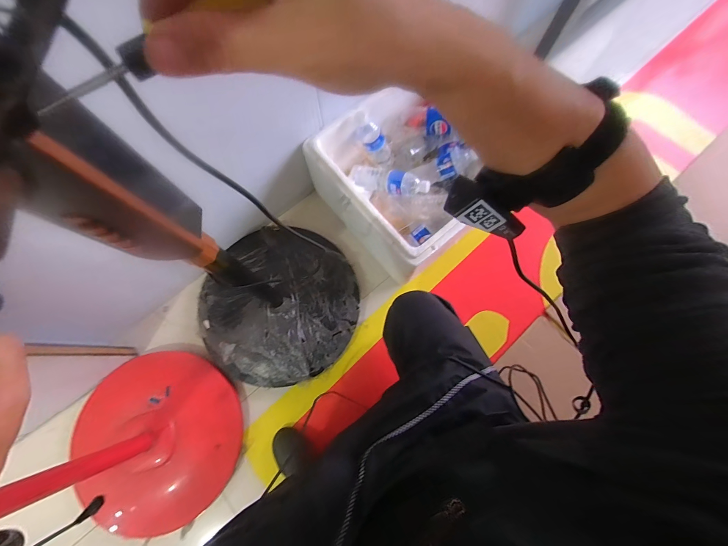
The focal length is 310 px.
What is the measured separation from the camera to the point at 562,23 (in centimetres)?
104.0

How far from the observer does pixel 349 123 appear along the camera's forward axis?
798 mm

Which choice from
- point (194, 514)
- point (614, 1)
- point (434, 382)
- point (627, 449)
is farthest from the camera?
point (614, 1)

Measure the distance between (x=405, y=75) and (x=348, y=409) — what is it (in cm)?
80.6

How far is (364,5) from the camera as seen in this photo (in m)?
0.119

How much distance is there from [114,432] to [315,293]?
63.8 cm

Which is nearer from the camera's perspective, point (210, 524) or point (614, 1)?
point (210, 524)

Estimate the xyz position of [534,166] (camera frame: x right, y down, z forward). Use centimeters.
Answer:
(11.1, -6.9, 20.1)

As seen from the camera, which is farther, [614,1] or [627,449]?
[614,1]

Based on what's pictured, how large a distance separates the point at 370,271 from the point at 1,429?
2.557ft

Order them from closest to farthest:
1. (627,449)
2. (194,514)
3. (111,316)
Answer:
1. (627,449)
2. (194,514)
3. (111,316)

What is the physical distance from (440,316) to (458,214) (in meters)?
0.428

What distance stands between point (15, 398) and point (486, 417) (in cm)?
53.6

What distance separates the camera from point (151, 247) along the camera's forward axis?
322 millimetres

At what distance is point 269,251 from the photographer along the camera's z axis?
87.5 centimetres

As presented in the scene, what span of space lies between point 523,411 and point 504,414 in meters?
0.058

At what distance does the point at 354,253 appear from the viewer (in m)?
0.934

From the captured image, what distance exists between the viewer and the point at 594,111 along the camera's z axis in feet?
0.576

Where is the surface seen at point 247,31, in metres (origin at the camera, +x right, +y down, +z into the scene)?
(-0.044, -0.092, 0.118)

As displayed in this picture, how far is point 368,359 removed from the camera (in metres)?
0.832

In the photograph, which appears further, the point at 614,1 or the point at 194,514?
the point at 614,1

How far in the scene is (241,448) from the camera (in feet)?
2.610

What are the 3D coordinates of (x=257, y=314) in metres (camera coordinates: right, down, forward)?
(-0.285, 0.110, 0.825)
